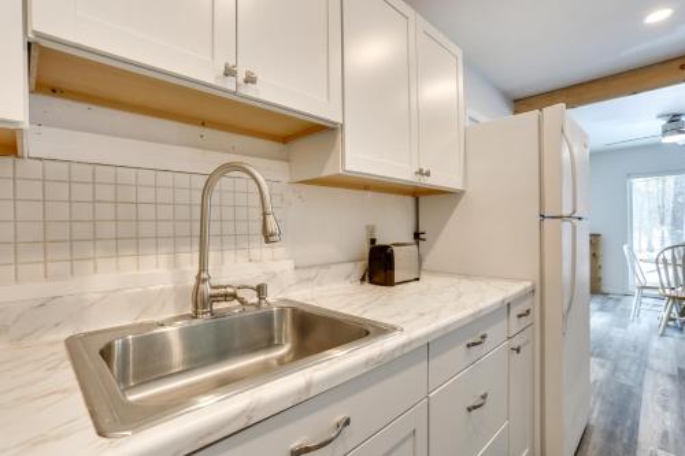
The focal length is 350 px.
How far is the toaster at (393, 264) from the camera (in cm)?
165.4
